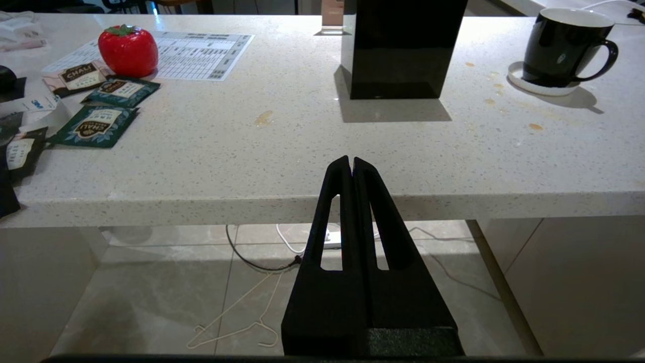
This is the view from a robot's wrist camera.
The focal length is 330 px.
Please tell me the depth of pixel x=131, y=244 as seen from the camera.
[A] 2.257 metres [B] 1.371 metres [C] 3.715 metres
Answer:
[B]
Please tell me the depth of pixel x=584, y=56 as seen from the camera.
[A] 3.394 metres [B] 1.741 metres [C] 0.893 metres [D] 0.458 metres
Answer:
[D]
Please tell me the depth of pixel x=559, y=111 as seen from the camera.
[A] 0.465 metres [B] 0.662 metres [C] 1.342 metres [D] 0.943 metres
Answer:
[A]
Please tell me the depth of pixel x=49, y=320 as seen from the camera.
[A] 6.106 metres [B] 3.396 metres [C] 1.889 metres [D] 1.051 metres
Answer:
[D]
